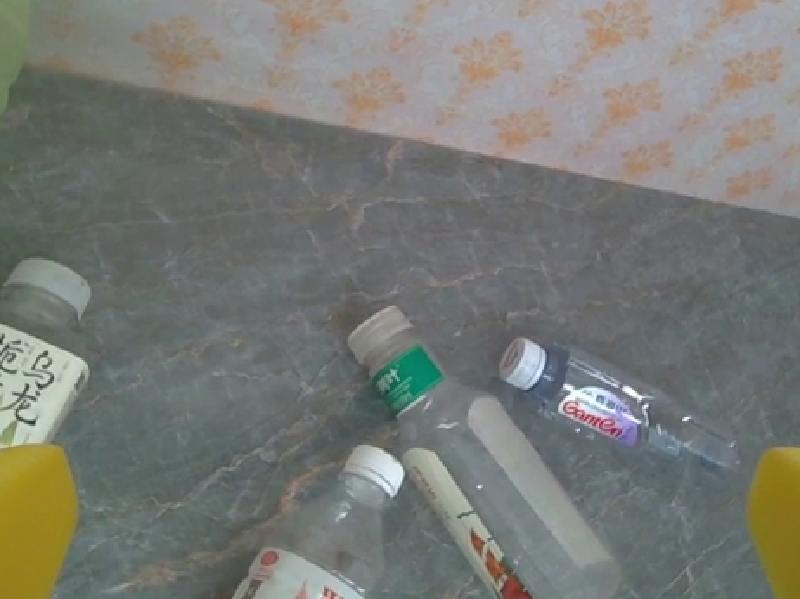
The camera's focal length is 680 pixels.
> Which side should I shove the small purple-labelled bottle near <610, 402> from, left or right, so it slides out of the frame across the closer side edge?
left
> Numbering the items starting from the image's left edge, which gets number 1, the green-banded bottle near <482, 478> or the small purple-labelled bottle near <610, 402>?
the green-banded bottle
